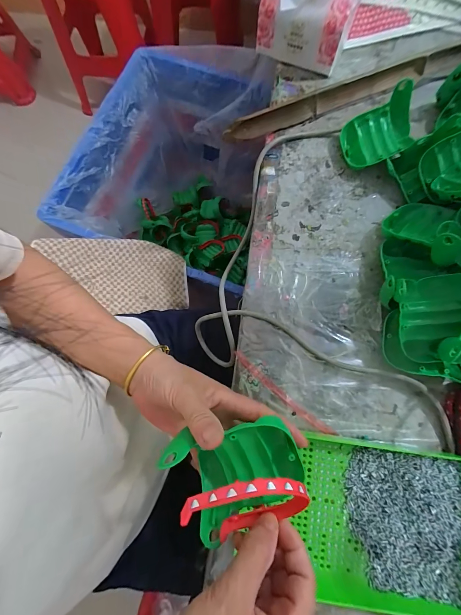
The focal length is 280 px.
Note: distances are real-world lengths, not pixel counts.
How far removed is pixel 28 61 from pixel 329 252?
1499 mm

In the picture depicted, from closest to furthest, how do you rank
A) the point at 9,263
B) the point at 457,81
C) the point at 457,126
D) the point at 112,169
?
the point at 9,263 < the point at 457,126 < the point at 457,81 < the point at 112,169

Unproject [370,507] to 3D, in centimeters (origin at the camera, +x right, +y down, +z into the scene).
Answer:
(15.1, 21.6, 29.7)

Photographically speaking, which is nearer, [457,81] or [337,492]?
[337,492]

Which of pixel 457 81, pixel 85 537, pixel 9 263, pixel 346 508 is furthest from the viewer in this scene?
pixel 457 81

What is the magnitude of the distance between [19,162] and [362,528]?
2004 mm

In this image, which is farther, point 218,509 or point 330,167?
point 330,167

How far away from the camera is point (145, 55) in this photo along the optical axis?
720 mm

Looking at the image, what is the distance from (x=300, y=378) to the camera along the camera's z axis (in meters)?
0.345

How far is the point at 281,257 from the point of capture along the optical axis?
379 millimetres

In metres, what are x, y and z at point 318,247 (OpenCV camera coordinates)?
(0.123, -0.084, 0.383)

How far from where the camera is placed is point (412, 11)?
0.433 meters

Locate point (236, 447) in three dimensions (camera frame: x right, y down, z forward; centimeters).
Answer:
(0.5, 11.4, 22.5)

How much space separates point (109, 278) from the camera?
0.625m

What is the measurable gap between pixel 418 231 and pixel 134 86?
0.797 m

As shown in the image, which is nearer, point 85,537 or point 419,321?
point 85,537

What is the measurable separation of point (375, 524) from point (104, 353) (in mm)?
336

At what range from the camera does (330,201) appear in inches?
15.52

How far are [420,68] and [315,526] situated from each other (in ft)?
2.042

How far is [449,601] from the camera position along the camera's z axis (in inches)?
10.89

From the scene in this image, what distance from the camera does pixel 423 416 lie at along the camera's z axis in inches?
13.12

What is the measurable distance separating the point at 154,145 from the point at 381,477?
99.1cm

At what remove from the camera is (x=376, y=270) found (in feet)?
1.219
